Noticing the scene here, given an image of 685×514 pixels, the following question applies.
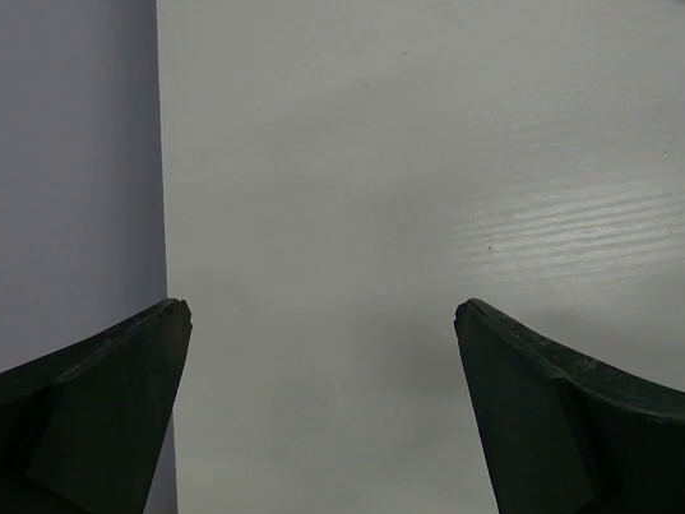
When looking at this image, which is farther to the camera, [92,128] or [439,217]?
[92,128]

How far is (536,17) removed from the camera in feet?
0.67

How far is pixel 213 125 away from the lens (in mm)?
302

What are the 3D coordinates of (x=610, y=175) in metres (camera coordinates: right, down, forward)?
(0.101, -0.031, 0.188)

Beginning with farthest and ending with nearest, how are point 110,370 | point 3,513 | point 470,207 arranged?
1. point 470,207
2. point 110,370
3. point 3,513

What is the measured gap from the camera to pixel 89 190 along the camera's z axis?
30.5 centimetres

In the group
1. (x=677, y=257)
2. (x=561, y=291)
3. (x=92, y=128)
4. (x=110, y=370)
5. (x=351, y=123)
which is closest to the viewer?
(x=110, y=370)

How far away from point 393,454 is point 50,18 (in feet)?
1.03

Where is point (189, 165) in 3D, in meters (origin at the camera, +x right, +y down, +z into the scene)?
(-0.097, -0.058, 0.312)

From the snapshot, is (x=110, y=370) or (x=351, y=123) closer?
(x=110, y=370)

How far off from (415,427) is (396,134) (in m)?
0.14

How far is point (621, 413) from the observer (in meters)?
0.06

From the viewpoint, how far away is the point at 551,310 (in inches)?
7.80

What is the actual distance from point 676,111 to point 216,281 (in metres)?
0.24

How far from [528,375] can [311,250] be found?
178 millimetres

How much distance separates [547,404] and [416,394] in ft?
0.48

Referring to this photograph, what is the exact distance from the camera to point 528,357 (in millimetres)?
94

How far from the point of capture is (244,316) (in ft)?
0.94

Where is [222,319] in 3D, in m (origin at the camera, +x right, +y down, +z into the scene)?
(-0.071, 0.037, 0.294)

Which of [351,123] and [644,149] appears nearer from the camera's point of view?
[644,149]

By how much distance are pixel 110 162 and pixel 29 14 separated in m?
0.09

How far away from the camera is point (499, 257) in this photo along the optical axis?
0.21m

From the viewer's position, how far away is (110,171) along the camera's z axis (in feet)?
1.04
